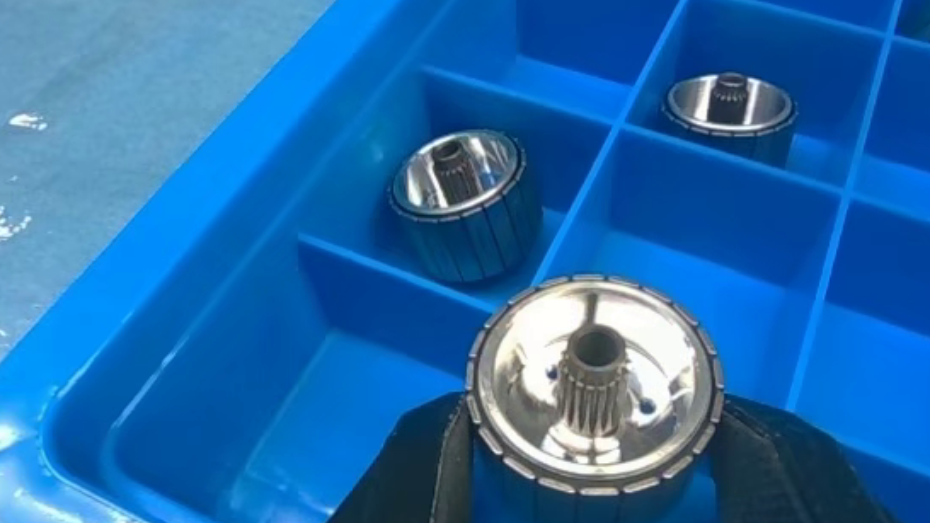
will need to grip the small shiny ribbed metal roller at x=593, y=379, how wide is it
The estimated width of the small shiny ribbed metal roller at x=593, y=379 is 1.5 in.

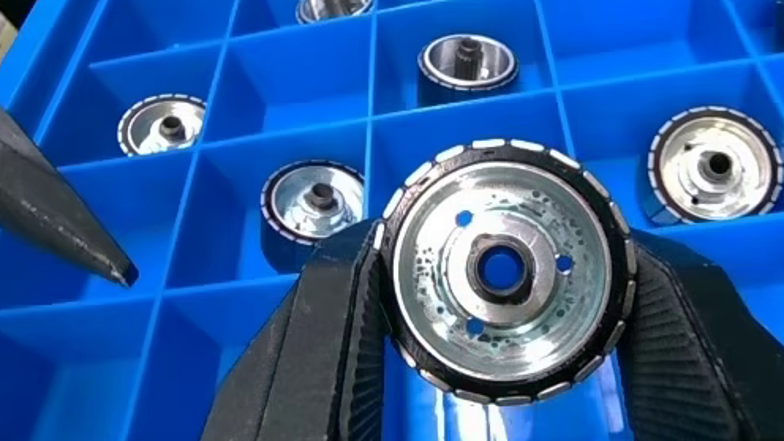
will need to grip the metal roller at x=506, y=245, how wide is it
The estimated width of the metal roller at x=506, y=245 is 1.4 in.

